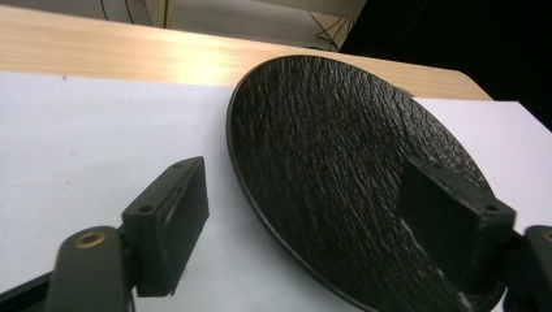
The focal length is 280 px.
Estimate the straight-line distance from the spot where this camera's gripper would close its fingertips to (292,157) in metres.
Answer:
0.065

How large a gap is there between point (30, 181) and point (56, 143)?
0.073 feet

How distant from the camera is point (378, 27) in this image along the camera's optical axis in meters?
1.340

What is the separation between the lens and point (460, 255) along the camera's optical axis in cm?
7.6

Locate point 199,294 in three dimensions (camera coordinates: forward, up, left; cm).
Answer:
(12.2, -6.0, 3.3)

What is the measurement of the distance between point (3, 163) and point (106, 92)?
62 millimetres

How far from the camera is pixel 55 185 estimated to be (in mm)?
126

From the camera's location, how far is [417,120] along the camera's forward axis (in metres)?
0.253

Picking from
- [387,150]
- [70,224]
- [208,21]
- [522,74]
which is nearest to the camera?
[70,224]

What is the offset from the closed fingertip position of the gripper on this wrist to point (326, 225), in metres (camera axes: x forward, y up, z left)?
(0.042, -0.031, -0.018)

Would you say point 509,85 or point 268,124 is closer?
point 268,124

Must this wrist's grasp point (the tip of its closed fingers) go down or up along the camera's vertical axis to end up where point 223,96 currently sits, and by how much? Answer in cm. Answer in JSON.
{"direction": "up", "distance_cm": 5.0}

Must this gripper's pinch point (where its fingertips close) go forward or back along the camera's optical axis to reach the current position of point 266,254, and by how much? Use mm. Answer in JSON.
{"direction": "forward", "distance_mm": 31}

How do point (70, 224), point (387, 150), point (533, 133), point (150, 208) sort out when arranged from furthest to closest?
point (533, 133) → point (387, 150) → point (70, 224) → point (150, 208)

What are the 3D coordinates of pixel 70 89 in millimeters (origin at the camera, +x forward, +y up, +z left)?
(159, 38, 117)

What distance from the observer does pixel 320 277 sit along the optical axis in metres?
0.123

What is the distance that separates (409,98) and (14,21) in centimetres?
32.2

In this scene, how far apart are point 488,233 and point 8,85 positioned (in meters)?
0.215

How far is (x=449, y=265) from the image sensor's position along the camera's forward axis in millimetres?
80

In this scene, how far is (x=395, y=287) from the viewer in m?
0.143

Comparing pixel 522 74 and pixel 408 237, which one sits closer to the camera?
pixel 408 237

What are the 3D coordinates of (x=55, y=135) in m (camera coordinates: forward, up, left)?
(0.140, 0.010, 0.110)

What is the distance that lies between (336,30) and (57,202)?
2018mm

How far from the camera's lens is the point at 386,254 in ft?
0.523

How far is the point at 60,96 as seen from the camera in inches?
6.06

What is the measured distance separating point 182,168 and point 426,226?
8.0 cm

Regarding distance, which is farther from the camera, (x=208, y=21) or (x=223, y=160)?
(x=208, y=21)
